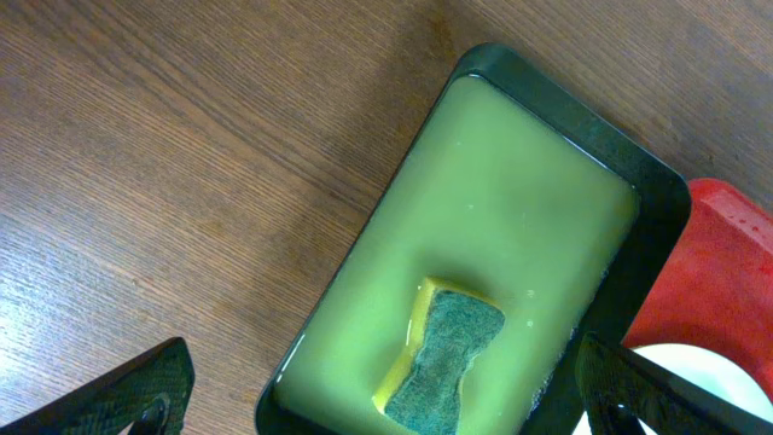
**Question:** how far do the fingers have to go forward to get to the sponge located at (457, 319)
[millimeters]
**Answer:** 124

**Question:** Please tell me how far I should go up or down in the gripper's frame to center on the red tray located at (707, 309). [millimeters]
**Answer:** down: 132

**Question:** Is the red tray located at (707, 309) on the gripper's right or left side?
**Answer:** right

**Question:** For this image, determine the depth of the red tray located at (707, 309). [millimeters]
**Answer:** 313

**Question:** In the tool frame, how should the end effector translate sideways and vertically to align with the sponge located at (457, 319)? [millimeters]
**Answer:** right: 44, down: 94

